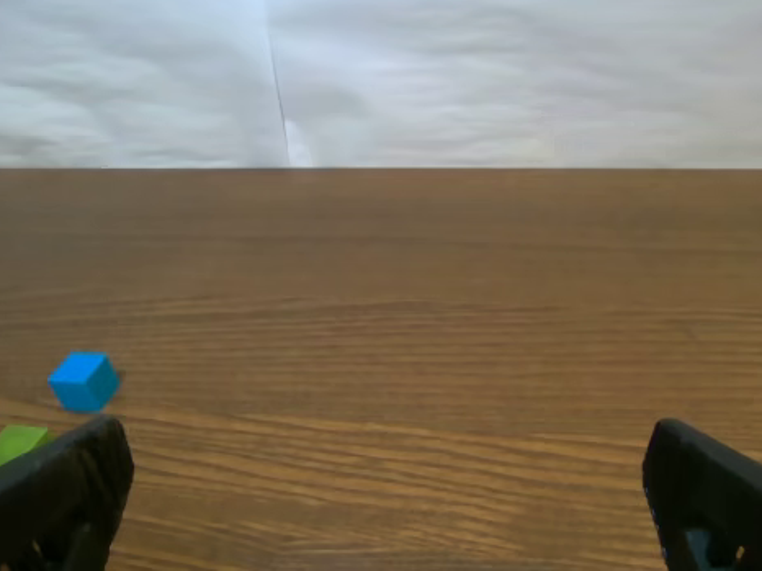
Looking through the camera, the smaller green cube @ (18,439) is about 11.3 inches away.
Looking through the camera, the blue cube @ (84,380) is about 13.0 inches away.
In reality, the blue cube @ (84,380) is 1.5 inches wide.
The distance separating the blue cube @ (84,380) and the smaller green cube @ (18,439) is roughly 2.0 inches.
